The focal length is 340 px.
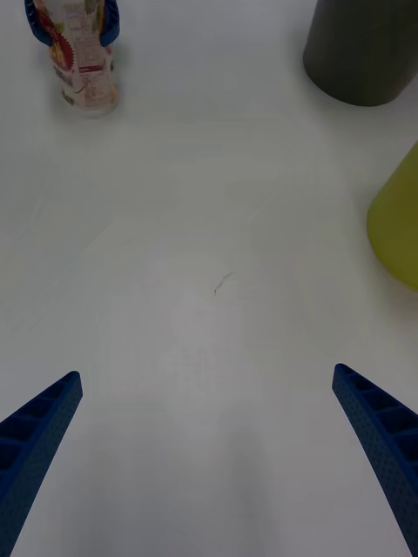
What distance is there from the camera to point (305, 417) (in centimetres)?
30.8

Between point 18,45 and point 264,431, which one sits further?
point 18,45

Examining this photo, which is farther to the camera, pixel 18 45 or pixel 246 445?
pixel 18 45

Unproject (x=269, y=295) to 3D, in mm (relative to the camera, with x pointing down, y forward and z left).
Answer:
(15, 351, -65)

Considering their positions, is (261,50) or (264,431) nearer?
(264,431)

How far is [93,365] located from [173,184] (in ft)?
0.693

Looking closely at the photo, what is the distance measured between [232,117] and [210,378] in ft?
1.059

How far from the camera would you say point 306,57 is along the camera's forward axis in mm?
471

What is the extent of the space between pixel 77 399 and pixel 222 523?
0.631 feet

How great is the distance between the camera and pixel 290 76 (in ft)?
1.571

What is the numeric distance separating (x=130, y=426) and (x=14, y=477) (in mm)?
205

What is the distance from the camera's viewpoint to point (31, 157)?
1.235ft

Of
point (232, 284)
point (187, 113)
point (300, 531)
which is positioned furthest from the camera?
point (187, 113)

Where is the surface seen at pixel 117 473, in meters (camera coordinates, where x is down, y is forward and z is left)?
(0.156, 0.276, 0.071)

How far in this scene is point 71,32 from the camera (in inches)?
12.61

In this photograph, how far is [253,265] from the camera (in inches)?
14.25

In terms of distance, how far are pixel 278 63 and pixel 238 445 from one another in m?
0.497

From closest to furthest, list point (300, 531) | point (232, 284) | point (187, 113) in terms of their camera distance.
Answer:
point (300, 531) < point (232, 284) < point (187, 113)

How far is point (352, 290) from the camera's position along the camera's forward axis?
365 mm

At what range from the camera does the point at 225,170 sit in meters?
0.403

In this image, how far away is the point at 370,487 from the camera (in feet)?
0.966

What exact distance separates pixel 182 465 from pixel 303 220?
0.280 m

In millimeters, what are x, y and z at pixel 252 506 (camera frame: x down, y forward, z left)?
(184, 276, -39)
